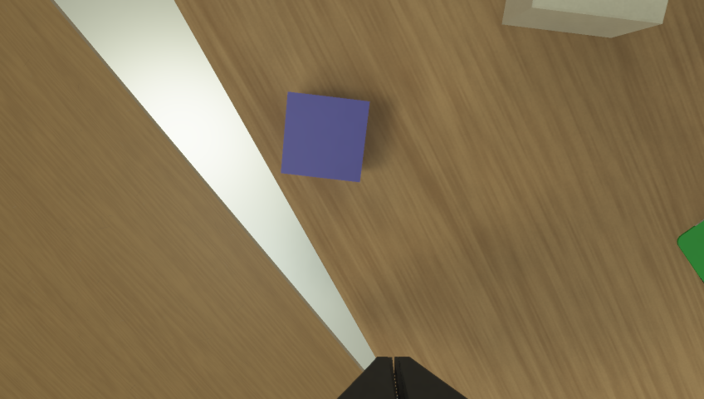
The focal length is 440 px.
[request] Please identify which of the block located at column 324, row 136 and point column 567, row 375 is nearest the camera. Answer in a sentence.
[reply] In the comparison between the block located at column 324, row 136 and point column 567, row 375, the closer to the camera is the block located at column 324, row 136.
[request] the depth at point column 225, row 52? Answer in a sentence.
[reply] Point column 225, row 52 sits 17.0cm from the camera.
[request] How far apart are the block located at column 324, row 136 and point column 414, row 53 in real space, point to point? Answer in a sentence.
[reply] Measured point to point, the block located at column 324, row 136 and point column 414, row 53 are 5.3cm apart.
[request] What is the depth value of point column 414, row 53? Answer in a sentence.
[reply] From where the picture was taken, point column 414, row 53 is about 17.0cm away.
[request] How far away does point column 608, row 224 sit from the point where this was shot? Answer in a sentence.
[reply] Seen from the camera, point column 608, row 224 lies at a depth of 18.4cm.
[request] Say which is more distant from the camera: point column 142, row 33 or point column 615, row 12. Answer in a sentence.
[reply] Ranking point column 142, row 33 and point column 615, row 12 by depth, the farther comes out as point column 142, row 33.
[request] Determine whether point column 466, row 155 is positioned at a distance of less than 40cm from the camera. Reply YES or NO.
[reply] YES.
